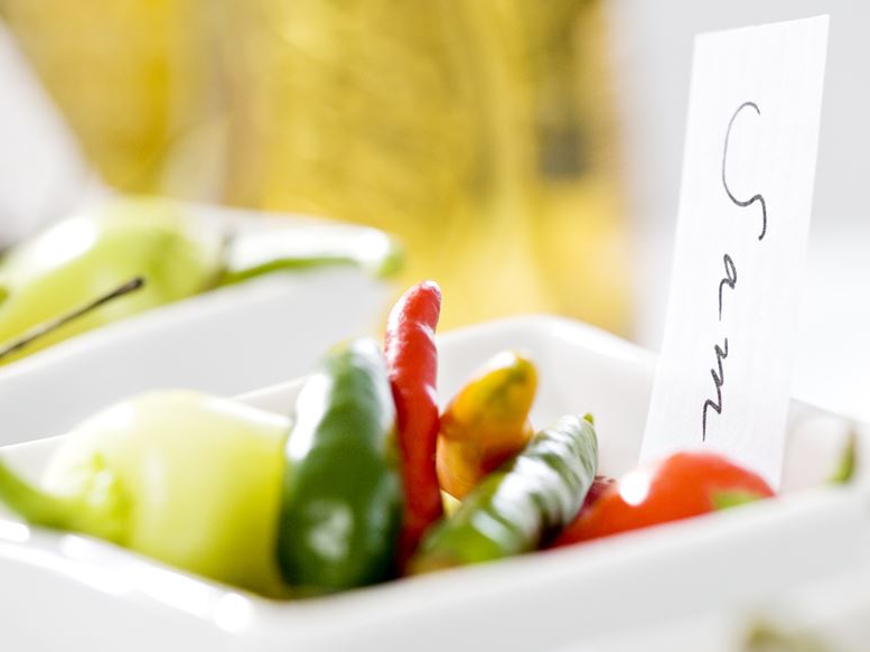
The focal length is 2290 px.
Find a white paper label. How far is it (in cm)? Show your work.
Pixel: (738, 243)
Endpoints: (716, 448), (769, 26)
Size in pixels = √((769 − 716)² + (448 − 26)²) = 425 px
Actual size ≈ 7.5 cm
Depth = focal length × actual size / size in pixels = 2290 × 7.5 / 425 = 40.4 cm
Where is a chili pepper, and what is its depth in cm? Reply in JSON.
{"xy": [137, 468], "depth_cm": 36.3}
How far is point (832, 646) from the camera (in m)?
0.30
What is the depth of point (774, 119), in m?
0.39
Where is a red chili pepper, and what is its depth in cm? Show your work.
Pixel: (417, 408)
Endpoints: (411, 556), (413, 286)
Size in pixels = √((413 − 411)² + (556 − 286)²) = 270 px
Actual size ≈ 4.6 cm
Depth = focal length × actual size / size in pixels = 2290 × 4.6 / 270 = 39.0 cm
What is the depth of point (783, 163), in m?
0.39
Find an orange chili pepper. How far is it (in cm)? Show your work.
Pixel: (486, 422)
Endpoints: (447, 491), (523, 357)
Size in pixels = √((523 − 447)² + (491 − 357)²) = 154 px
Actual size ≈ 2.7 cm
Depth = focal length × actual size / size in pixels = 2290 × 2.7 / 154 = 40.1 cm
